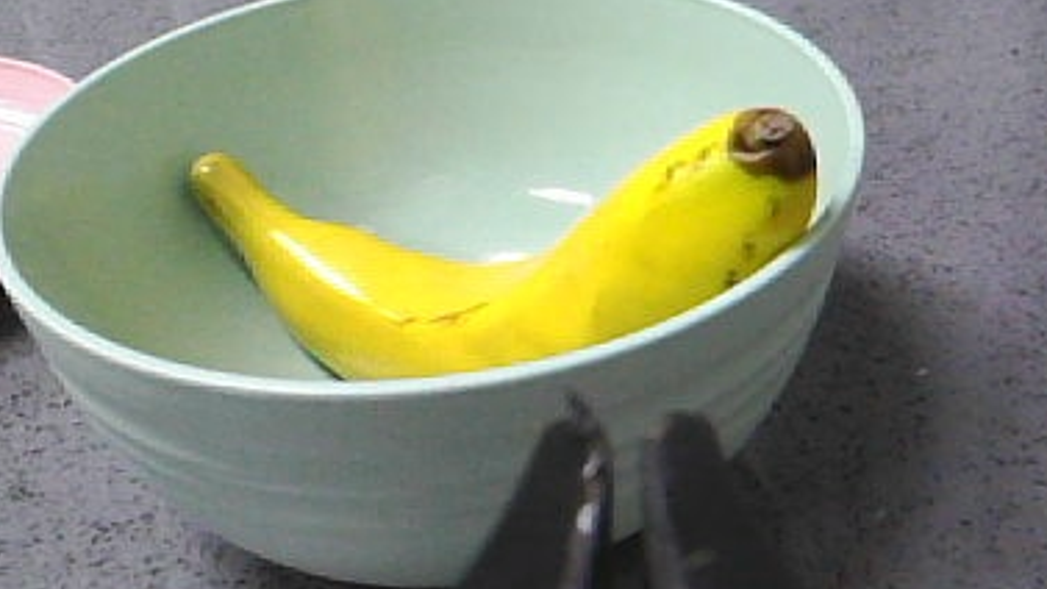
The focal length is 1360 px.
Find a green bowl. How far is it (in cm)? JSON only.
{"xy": [448, 109], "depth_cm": 40.8}
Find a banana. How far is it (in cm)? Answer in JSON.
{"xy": [720, 201], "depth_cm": 27.1}
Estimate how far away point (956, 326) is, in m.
0.402
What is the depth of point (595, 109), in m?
0.401
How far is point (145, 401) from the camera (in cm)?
24.7
